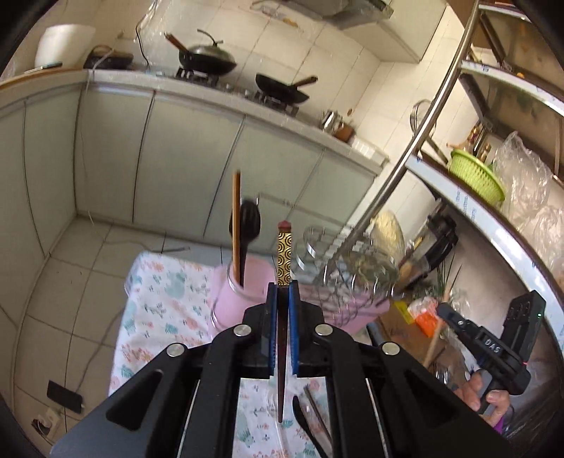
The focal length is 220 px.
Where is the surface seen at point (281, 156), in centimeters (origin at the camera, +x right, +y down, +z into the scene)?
(-0.4, -34.0, 92.8)

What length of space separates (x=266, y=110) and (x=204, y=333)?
802mm

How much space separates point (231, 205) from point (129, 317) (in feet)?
2.66

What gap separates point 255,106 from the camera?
75.0 cm

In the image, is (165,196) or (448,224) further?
(165,196)

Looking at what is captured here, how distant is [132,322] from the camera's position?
0.26 meters

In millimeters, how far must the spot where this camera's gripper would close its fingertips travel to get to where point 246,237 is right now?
123

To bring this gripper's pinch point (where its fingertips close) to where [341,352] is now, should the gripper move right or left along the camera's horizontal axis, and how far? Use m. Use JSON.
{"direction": "right", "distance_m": 0.020}

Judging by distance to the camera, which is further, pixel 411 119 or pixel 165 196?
pixel 165 196

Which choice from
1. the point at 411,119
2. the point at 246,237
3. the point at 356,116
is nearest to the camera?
the point at 246,237

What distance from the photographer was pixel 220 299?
0.901 feet

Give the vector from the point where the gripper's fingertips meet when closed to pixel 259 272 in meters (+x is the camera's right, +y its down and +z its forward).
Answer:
(-0.028, 0.015, 0.140)

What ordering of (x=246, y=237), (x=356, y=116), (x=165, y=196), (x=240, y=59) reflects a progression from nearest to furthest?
(x=246, y=237), (x=165, y=196), (x=240, y=59), (x=356, y=116)

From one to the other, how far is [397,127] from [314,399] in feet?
4.26

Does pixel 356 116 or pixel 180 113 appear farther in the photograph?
pixel 356 116

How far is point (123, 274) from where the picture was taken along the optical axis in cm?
77.2

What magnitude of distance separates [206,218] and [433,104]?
106.2 centimetres

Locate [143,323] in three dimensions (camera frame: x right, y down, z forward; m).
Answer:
(-0.220, 0.144, 0.272)

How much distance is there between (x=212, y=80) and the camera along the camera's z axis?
88.7cm

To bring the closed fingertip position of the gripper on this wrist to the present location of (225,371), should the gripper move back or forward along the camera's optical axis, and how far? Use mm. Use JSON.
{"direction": "back", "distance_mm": 74}

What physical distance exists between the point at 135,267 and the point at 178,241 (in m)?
0.76

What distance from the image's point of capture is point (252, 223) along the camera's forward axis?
0.24m

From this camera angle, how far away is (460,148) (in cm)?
39.6

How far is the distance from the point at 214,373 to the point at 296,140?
37.66 inches

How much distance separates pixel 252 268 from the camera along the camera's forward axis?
0.27 metres

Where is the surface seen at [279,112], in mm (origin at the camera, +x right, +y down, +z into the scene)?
(-11, -491, 790)

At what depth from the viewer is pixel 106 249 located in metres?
0.80
